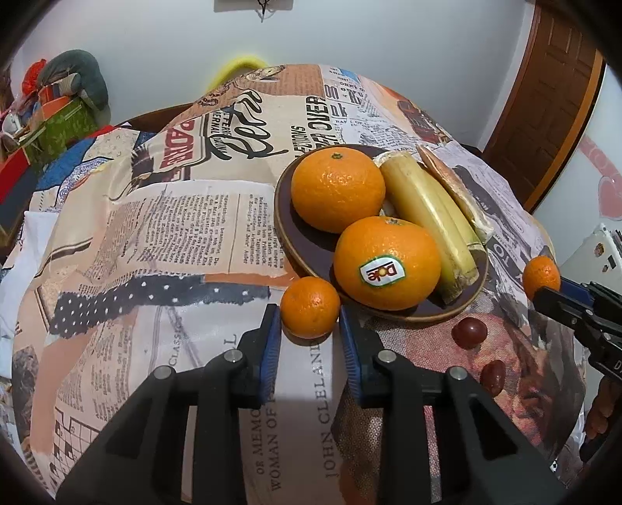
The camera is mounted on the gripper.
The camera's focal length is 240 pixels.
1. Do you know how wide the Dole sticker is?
1.3 centimeters
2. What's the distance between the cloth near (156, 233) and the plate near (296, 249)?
10.5 centimeters
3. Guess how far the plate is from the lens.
14.9 centimeters
